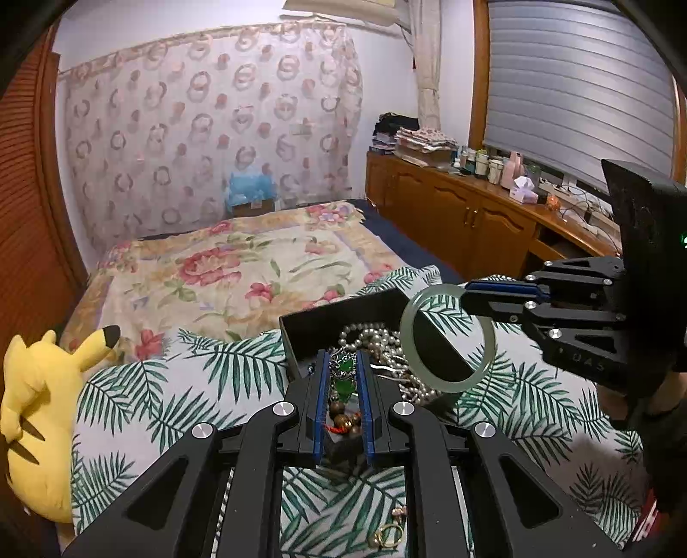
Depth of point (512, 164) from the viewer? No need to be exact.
1.1 metres
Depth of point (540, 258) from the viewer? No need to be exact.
1.0 metres
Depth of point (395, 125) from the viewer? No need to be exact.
1.7 metres
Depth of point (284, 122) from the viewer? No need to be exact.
1.6 metres
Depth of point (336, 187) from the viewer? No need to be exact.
2.0 metres
